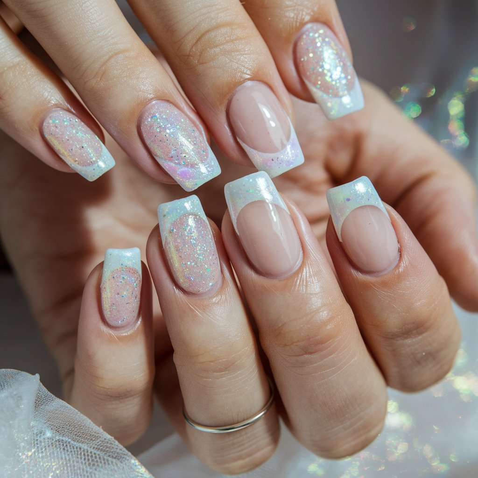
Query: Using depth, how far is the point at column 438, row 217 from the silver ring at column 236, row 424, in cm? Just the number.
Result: 6.2
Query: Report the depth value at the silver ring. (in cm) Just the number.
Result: 14.2
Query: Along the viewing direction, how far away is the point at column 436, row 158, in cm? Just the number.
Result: 17.2
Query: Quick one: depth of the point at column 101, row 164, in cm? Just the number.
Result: 14.0
